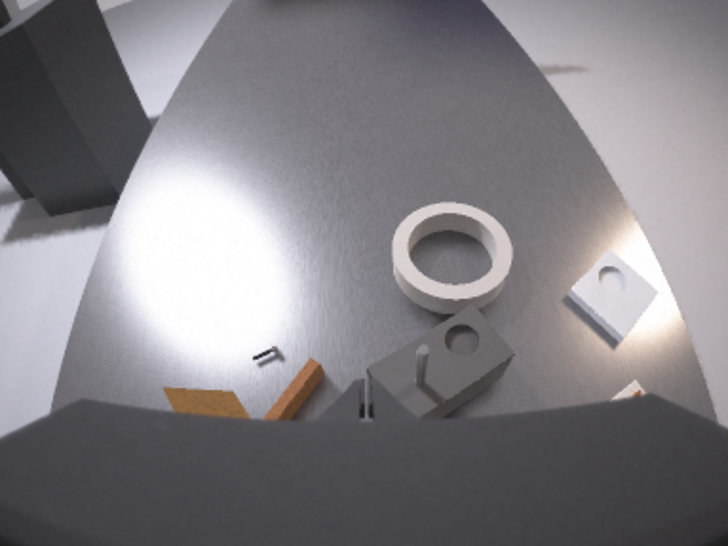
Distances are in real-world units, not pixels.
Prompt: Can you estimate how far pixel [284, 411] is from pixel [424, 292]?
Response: 138 mm

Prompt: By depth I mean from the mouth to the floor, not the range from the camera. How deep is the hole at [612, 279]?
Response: 5 mm

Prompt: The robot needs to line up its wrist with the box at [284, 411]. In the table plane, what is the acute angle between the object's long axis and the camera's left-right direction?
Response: 56 deg

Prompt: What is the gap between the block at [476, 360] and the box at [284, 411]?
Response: 37 mm

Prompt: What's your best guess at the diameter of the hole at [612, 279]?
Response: 29 mm

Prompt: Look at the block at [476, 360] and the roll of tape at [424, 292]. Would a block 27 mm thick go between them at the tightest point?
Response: no

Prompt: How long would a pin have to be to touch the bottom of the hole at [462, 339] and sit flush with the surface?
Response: 5 mm

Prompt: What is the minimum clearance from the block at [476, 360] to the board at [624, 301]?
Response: 96 mm

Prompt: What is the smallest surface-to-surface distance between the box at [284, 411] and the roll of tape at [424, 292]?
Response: 94 mm

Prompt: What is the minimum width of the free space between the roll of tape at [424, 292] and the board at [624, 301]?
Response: 57 mm

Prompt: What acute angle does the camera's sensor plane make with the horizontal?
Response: 35 deg

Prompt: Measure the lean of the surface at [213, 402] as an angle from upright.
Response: 28 deg

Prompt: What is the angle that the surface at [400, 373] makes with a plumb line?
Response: 90 deg

